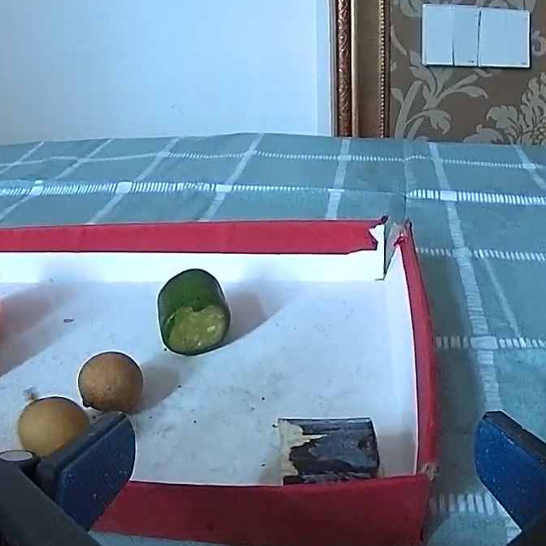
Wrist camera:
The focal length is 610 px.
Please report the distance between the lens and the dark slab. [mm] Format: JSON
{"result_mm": 179}
